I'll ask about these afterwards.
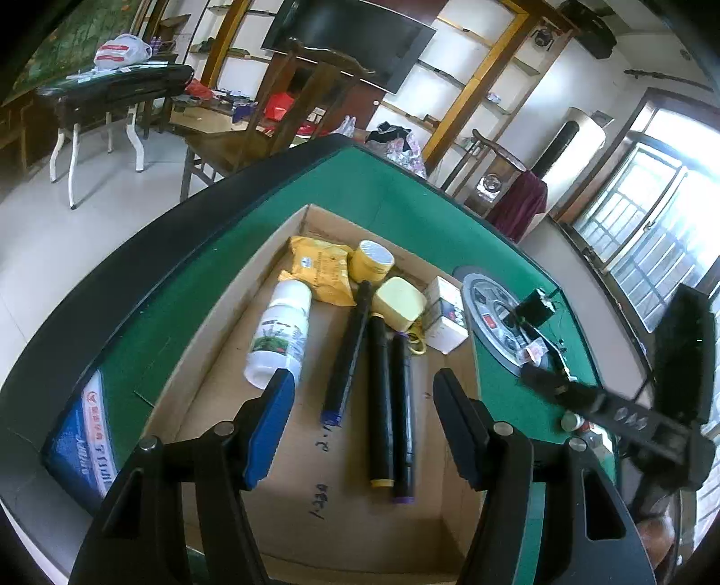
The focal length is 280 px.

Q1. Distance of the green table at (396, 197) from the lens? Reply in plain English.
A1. Estimated at 0.490m.

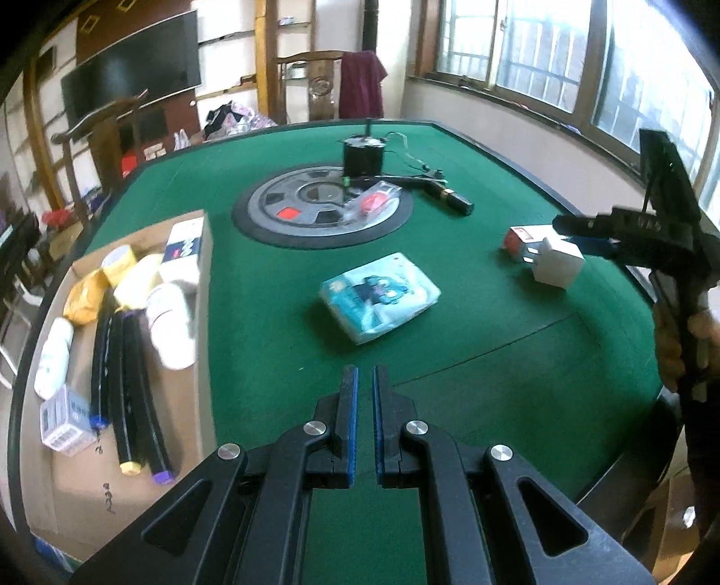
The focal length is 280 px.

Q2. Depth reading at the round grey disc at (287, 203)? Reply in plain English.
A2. Roughly 0.310m.

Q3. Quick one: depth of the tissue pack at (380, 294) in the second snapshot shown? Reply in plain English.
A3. It's 0.191m away.

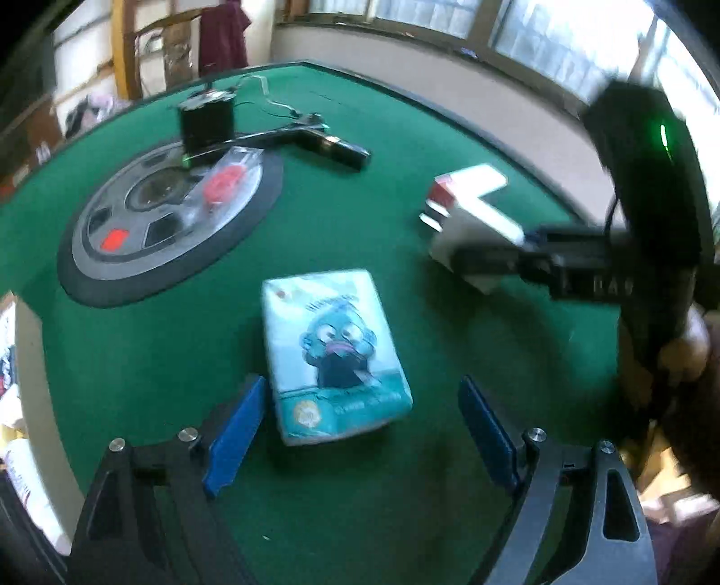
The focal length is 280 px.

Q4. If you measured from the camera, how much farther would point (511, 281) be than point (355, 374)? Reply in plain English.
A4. Point (511, 281) sits 0.079m further back.

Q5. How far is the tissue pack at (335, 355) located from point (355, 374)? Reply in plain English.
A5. 0.011m

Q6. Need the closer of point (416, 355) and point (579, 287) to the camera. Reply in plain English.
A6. Point (579, 287), it seems.

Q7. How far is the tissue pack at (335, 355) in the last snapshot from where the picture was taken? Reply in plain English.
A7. Close to 0.106m.

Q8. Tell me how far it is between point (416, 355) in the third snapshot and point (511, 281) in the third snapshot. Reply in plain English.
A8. Estimated: 0.102m.

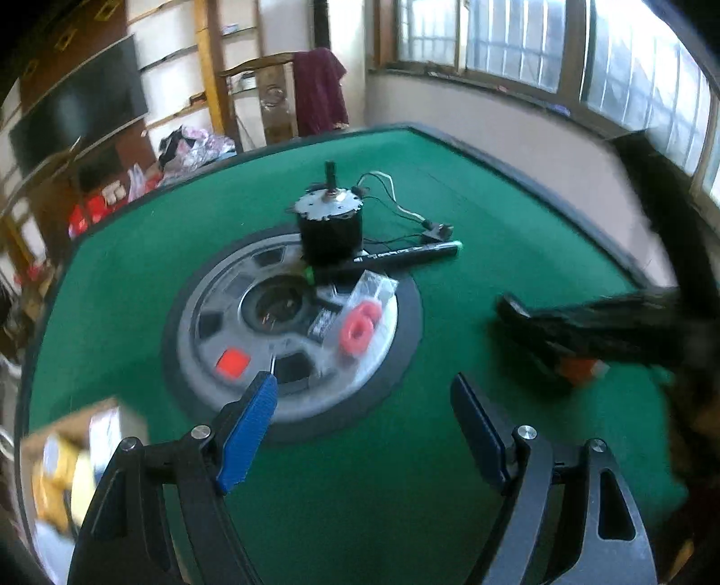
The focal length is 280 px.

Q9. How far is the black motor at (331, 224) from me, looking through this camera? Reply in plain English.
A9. It's 0.212m away.

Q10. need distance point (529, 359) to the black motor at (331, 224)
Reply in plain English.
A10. Roughly 0.187m.

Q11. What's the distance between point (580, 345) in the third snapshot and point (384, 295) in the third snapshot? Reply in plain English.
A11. ~0.165m

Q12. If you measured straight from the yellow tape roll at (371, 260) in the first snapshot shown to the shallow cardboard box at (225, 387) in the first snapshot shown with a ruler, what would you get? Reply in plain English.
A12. Approximately 0.166m.

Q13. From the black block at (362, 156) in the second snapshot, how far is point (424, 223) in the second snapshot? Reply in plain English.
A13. About 0.128m apart.

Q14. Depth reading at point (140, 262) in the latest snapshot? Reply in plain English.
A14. Roughly 0.269m from the viewpoint.

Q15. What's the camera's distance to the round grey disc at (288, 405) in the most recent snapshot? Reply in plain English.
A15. 0.167m from the camera.

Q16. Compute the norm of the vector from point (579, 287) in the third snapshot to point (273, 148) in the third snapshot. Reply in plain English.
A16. The distance is about 0.256m.

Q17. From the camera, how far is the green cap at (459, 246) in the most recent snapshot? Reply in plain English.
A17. 0.247m or so.

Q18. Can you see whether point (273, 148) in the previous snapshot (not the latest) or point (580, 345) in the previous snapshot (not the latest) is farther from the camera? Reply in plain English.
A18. Point (273, 148) in the previous snapshot (not the latest) lies farther out.

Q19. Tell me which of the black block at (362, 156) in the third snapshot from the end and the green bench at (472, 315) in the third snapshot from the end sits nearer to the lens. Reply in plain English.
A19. The green bench is the nearer one.

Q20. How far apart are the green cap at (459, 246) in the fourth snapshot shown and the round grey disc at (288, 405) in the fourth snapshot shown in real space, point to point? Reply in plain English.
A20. Estimated: 0.202m.

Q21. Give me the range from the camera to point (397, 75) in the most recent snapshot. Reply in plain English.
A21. I'd estimate 1.248m.

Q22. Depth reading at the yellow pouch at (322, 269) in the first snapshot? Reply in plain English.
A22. Around 0.217m.

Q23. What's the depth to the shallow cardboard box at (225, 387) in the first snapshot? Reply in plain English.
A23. Close to 0.151m.

